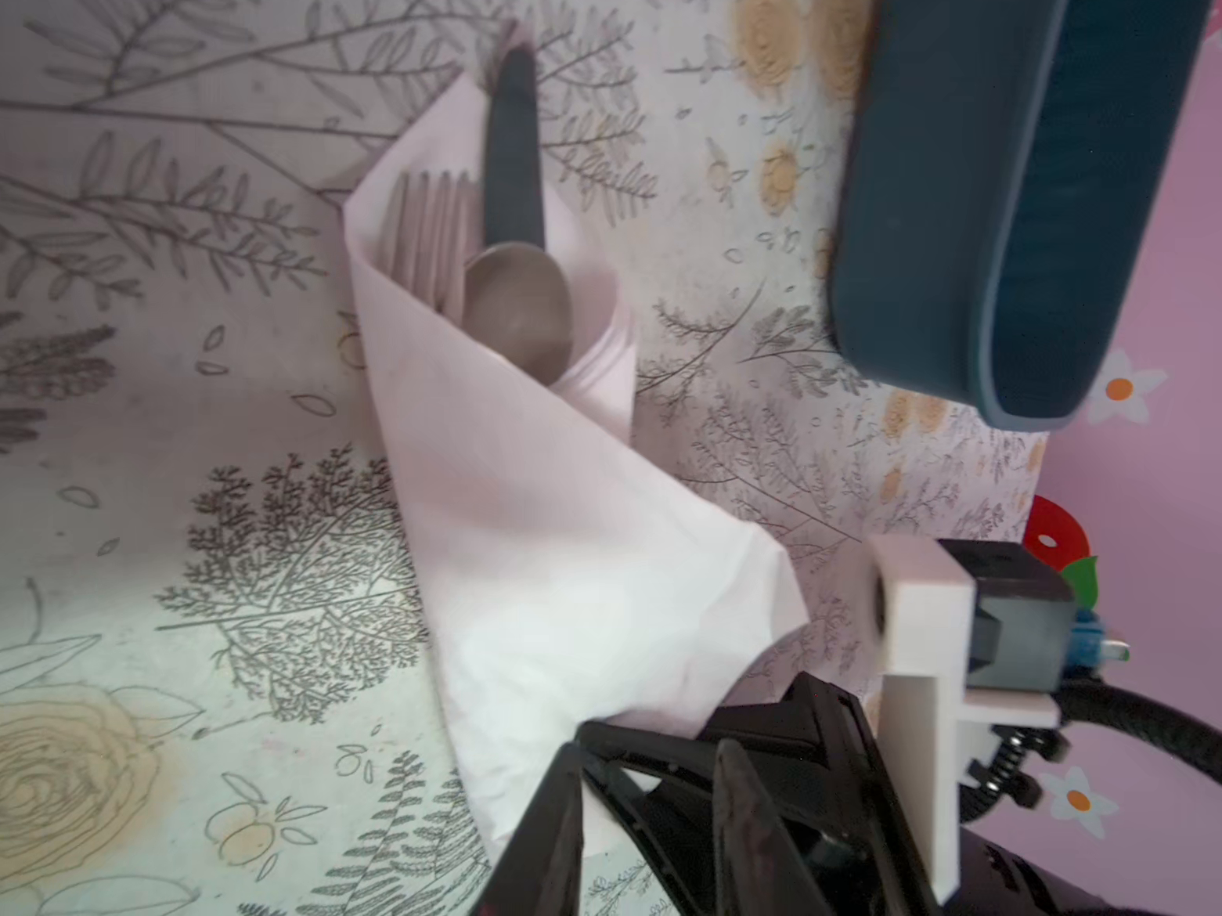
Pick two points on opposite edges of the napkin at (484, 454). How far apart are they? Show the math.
Real size: about 15.2 cm
Endpoints: (344, 225), (653, 730)
Apparent size = sqrt((653 - 344)^2 + (730 - 225)^2) = 592 px
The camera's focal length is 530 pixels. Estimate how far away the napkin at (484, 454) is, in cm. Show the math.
Distance from the camera = focal length * real size / apparent size = 530 * 15.2 / 592 = 13.6 cm
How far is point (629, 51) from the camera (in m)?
0.138
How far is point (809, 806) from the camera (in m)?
0.148
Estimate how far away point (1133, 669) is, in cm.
48.4
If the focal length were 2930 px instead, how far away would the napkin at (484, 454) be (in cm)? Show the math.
Distance from the camera = focal length * real size / apparent size = 2930 * 15.2 / 592 = 75.2 cm
